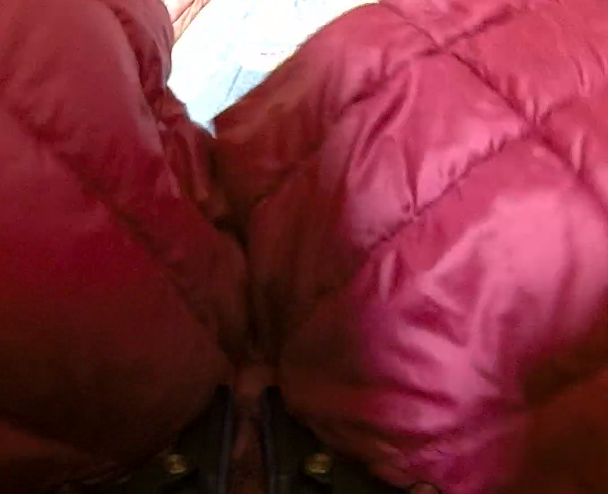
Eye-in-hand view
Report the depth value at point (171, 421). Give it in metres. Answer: 0.08 m
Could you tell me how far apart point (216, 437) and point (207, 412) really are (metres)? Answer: 0.01 m
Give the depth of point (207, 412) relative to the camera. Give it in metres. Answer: 0.09 m
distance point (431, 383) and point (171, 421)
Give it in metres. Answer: 0.06 m
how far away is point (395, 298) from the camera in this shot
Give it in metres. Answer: 0.07 m
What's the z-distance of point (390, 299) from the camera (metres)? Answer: 0.07 m
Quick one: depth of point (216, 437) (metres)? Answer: 0.08 m
